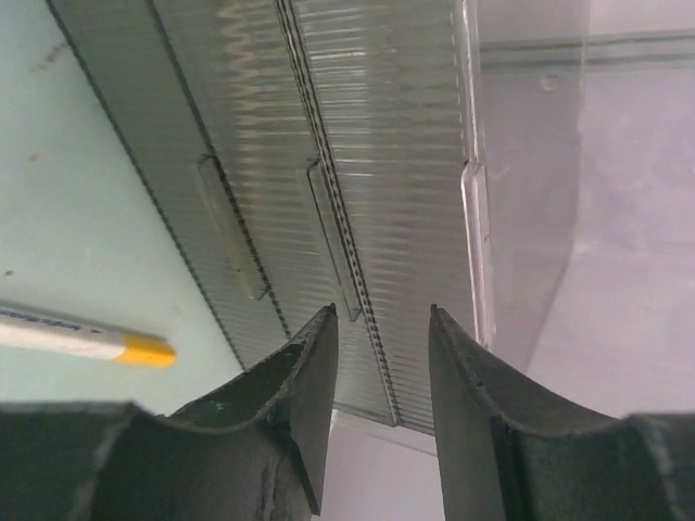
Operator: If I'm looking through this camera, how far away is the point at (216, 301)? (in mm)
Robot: 256 mm
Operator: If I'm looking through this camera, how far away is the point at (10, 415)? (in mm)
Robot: 35 mm
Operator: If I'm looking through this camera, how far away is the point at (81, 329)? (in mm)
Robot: 202 mm
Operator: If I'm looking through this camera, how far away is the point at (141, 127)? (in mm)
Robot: 201 mm
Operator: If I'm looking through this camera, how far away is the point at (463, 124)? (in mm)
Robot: 131 mm
